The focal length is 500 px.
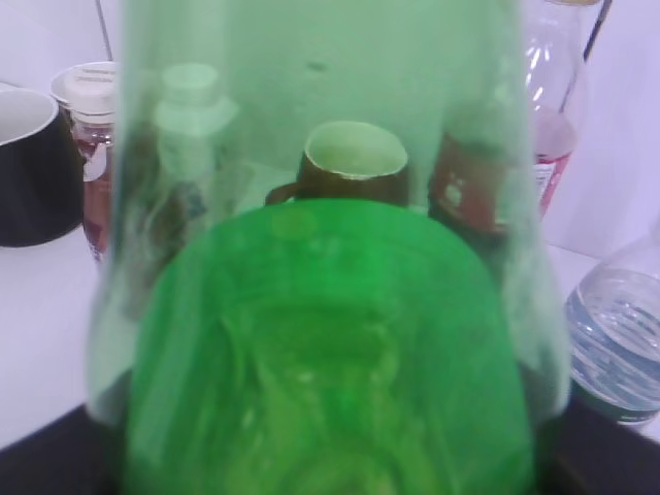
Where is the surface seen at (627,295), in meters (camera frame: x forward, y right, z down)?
(0.218, 0.126, 0.028)

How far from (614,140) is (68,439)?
14.56 inches

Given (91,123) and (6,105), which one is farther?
(6,105)

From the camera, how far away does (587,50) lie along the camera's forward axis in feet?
1.044

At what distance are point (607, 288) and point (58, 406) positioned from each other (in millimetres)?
276

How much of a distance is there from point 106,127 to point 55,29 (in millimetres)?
289

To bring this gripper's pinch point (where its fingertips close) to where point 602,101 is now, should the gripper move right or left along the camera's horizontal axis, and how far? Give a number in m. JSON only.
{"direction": "right", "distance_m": 0.178}

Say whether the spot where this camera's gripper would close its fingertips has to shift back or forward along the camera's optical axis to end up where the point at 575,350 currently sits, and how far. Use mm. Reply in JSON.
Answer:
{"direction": "forward", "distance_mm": 113}

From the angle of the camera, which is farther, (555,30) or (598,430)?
(555,30)

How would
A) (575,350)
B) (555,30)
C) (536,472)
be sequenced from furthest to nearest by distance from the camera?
(555,30) → (575,350) → (536,472)

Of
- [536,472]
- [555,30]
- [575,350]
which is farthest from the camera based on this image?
[555,30]

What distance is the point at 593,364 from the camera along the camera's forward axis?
0.750 feet

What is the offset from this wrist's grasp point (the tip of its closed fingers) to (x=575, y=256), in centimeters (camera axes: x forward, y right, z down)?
(26.9, 18.8, -0.4)

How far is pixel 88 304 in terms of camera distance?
320 millimetres

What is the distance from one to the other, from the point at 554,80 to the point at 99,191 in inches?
11.36

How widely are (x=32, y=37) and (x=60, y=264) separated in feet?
0.921

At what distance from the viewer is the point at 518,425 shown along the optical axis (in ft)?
0.226

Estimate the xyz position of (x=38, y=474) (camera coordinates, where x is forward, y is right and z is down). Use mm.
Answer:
(59, -34, 28)

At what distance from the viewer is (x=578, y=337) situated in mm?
233

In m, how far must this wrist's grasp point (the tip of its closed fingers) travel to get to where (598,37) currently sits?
0.289

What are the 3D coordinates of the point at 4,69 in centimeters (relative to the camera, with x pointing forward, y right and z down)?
(54.1, -34.8, -16.9)

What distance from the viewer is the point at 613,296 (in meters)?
0.223

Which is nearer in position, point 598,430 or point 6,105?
point 598,430

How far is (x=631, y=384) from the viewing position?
222 millimetres

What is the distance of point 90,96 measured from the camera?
254 millimetres

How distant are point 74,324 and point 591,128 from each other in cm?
35.8

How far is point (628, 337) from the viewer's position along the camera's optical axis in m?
0.217
